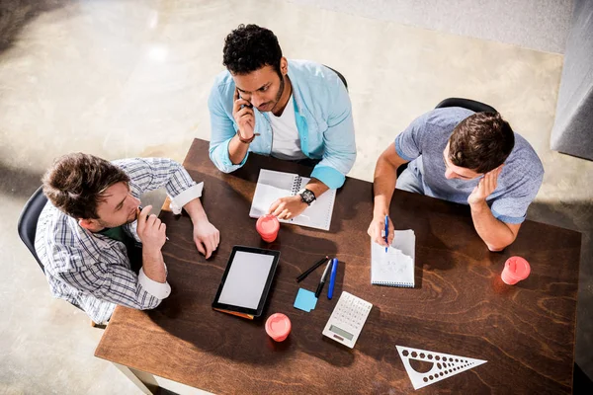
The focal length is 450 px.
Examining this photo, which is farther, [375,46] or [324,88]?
[375,46]

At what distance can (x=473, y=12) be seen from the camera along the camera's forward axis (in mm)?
3594

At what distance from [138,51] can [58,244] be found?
237cm

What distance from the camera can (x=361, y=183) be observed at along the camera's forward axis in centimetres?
187

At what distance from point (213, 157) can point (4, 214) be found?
1.79 m

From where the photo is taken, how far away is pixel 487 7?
3.62 metres

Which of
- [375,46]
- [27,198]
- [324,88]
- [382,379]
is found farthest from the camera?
[375,46]

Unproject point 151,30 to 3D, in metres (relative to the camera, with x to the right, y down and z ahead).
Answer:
(-1.14, -1.32, 3.57)

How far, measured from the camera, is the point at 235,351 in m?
1.52

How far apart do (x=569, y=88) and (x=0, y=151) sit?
12.4 ft

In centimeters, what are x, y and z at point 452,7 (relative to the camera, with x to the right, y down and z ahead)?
(124, -152, 362)

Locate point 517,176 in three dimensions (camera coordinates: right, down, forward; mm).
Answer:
(796, -77, 1638)

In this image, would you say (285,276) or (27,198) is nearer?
(285,276)

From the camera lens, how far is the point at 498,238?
164 centimetres

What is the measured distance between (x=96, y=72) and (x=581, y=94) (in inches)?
128

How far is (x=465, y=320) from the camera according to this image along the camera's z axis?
156cm

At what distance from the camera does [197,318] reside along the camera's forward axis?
157 cm

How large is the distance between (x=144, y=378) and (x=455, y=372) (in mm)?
1360

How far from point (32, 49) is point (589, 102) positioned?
386cm

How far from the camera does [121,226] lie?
68.4 inches

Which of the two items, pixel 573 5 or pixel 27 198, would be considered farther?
pixel 573 5

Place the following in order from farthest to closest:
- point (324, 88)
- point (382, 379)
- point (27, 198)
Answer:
point (27, 198) > point (324, 88) > point (382, 379)

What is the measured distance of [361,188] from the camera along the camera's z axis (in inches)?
72.9
